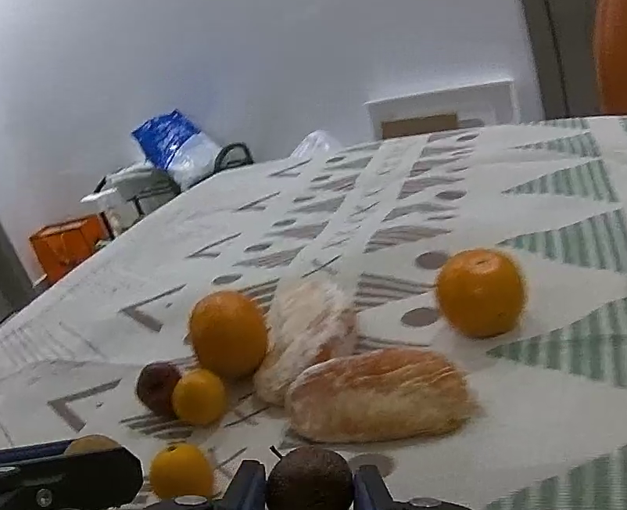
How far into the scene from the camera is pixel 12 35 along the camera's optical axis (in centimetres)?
219.3

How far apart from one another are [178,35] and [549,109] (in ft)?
4.131

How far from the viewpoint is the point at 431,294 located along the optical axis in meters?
0.288

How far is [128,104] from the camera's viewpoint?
2161mm

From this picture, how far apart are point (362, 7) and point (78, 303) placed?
151.5 centimetres

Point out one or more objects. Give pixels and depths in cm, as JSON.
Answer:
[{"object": "dark brown wrinkled fruit", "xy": [309, 485], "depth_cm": 12.2}]

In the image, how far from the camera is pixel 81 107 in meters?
2.249

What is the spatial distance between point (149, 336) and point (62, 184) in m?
2.418

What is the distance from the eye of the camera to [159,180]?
209.8cm

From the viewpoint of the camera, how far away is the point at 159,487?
197 millimetres

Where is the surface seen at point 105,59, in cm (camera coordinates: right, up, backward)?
(-79.9, 78.4, -209.7)

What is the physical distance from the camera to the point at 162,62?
79.51 inches

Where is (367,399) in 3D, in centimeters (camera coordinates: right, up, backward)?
(2.0, -5.3, -21.1)

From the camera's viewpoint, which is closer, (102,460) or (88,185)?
(102,460)

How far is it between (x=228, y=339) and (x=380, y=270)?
0.099 meters

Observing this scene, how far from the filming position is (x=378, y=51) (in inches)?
67.73

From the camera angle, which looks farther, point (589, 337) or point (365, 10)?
point (365, 10)

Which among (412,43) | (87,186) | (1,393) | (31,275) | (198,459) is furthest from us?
(31,275)
